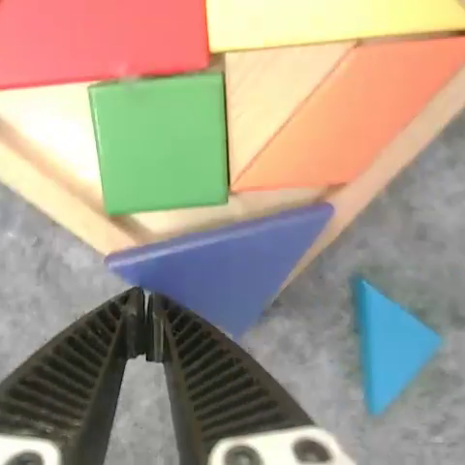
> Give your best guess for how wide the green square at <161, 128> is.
3.4 centimetres
